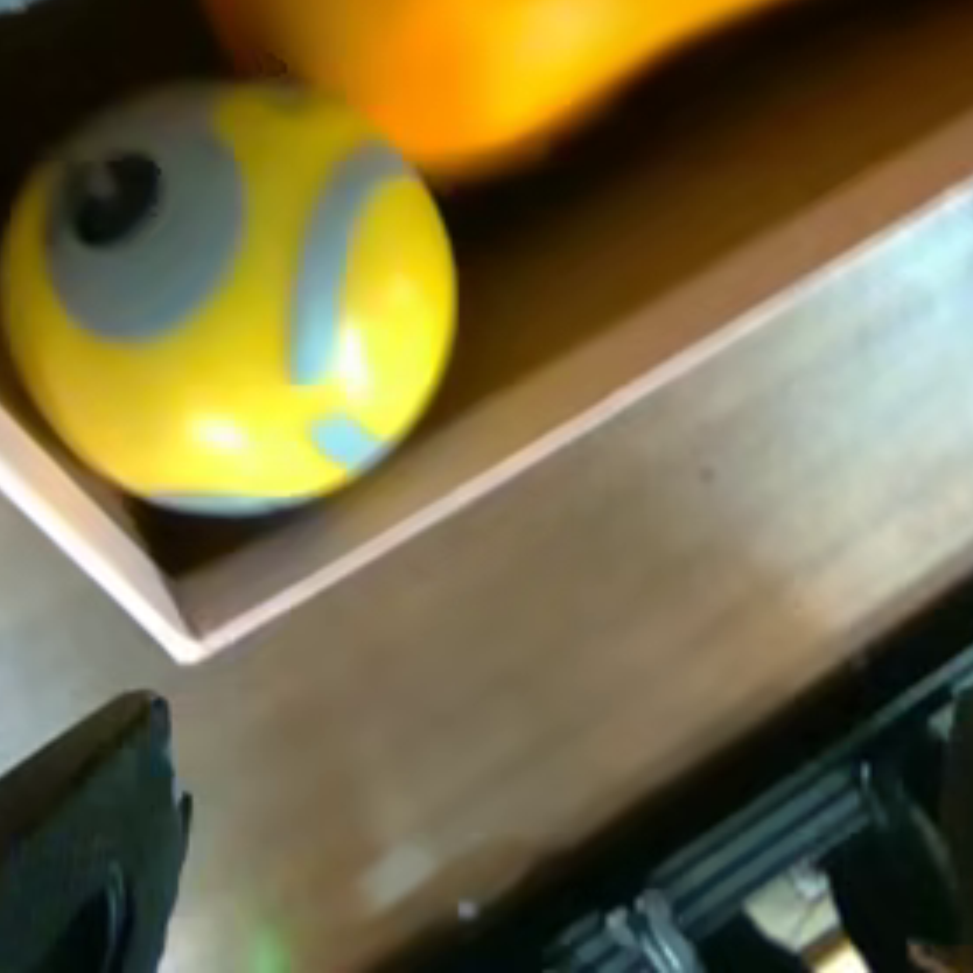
Side to side, the width of the yellow toy located at [225, 250] is about 5.3 cm.
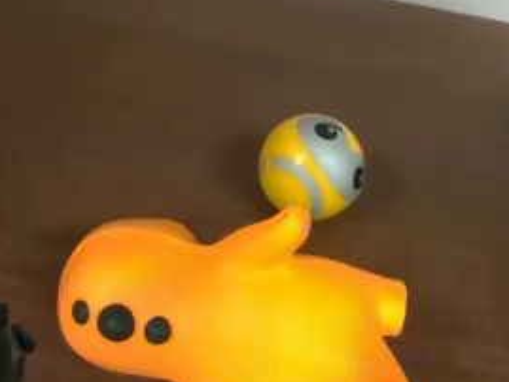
Side to side, the width of the ball located at [311, 156] is about 5.4 cm.
